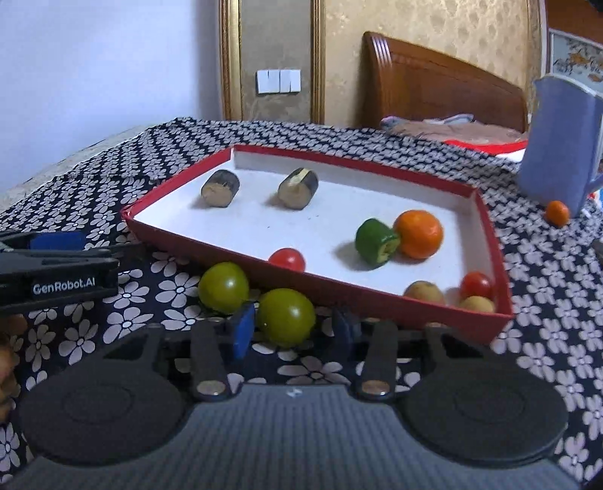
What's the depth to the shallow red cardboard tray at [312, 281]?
approx. 6.7 inches
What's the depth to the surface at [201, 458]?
approx. 1.4 inches
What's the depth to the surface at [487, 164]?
approx. 18.6 inches
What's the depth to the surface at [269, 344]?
approx. 6.3 inches
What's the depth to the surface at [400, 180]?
approx. 11.9 inches
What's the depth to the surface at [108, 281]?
approx. 5.4 inches
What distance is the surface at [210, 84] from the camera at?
approx. 37.3 inches
